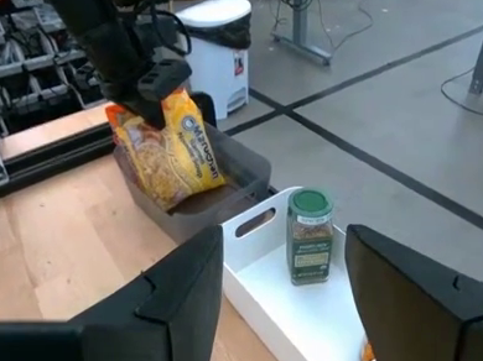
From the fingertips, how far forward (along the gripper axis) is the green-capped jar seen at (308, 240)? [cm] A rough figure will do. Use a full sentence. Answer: Moving straight along its axis, the tool tip reaches the level of the green-capped jar seen at (308, 240) after 26 centimeters.
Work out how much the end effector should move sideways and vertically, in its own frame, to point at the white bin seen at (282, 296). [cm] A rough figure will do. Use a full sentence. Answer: The sideways and vertical offset from the gripper's axis to the white bin seen at (282, 296) is 3 centimeters to the right and 23 centimeters down.
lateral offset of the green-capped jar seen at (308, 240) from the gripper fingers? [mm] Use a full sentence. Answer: In the left-right direction, the green-capped jar seen at (308, 240) is displaced from the claw by 53 millimeters to the right.
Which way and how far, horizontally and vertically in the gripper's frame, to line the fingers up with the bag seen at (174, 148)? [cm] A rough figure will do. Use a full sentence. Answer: Aligning the claw with the bag seen at (174, 148) in the gripper's own frame takes 10 centimeters to the left and 10 centimeters down.
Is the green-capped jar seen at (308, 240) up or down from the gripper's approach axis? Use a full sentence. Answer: To aim directly at the green-capped jar seen at (308, 240), the end effector must shift, in its own frame, down.
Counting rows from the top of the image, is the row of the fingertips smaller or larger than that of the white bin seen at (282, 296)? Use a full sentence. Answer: The row number is smaller for the fingertips.
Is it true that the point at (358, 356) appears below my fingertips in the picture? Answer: Yes.
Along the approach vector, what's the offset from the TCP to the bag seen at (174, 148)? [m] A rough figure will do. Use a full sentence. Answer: To be level with the bag seen at (174, 148), the gripper must still advance 0.41 meters.
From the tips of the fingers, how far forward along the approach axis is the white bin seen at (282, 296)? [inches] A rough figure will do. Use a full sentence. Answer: Ignoring sideways offset, the white bin seen at (282, 296) is ahead of the fingertips along the approach axis by 10 inches.
